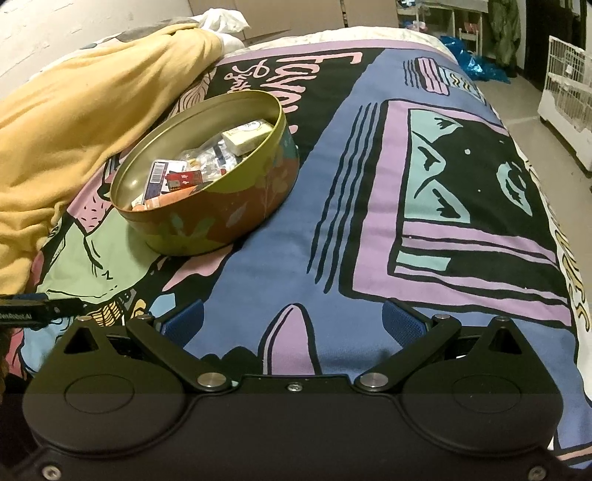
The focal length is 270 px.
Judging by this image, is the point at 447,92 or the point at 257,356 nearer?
the point at 257,356

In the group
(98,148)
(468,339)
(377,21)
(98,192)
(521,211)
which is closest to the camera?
(468,339)

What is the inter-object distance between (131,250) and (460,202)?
1.368 ft

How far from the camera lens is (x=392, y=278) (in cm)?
22.3

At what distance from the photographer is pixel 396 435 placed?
3.7 cm

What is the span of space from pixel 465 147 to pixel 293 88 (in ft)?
1.201

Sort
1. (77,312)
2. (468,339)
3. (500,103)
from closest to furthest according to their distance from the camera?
1. (468,339)
2. (77,312)
3. (500,103)

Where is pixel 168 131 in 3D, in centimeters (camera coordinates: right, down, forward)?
(-22.0, -17.7, 42.7)

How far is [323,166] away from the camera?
0.340 metres

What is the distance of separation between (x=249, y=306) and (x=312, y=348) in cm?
7.5

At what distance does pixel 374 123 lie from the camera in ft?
1.193

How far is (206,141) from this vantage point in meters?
0.449

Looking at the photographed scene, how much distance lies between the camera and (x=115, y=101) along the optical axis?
48.5 cm

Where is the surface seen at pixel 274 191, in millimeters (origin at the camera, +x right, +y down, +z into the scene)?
(-22, -46, 306)

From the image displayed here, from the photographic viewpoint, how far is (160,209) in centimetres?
25.1

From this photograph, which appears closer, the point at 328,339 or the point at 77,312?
the point at 328,339

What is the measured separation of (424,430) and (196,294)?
0.269 m

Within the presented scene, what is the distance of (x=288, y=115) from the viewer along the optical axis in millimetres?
449

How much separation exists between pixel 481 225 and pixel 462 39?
2.524m

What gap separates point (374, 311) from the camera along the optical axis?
0.677ft

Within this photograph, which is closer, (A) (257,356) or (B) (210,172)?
(A) (257,356)

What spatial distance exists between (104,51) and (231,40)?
0.513 m

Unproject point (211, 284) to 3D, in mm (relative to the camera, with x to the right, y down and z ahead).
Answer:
(-86, 54, 275)
